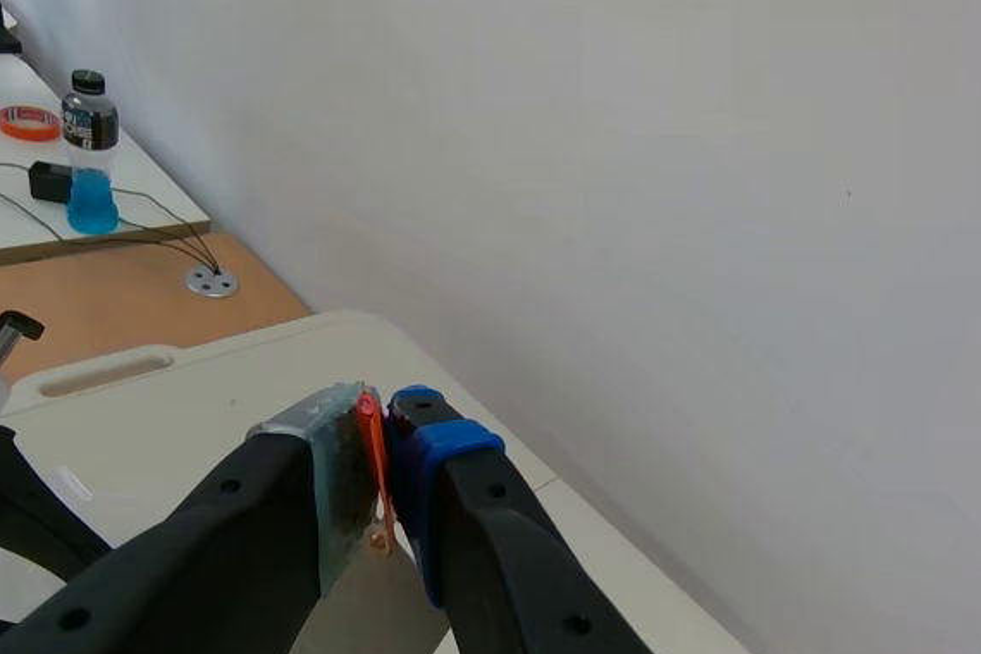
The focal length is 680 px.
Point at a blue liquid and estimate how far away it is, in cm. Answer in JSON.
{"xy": [92, 210], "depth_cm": 98.1}
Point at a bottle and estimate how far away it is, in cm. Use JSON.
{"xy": [88, 114], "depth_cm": 87.4}
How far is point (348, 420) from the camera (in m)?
0.116
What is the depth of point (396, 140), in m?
0.795
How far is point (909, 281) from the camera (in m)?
0.491
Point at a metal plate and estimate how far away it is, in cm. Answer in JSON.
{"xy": [207, 283], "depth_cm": 100.4}
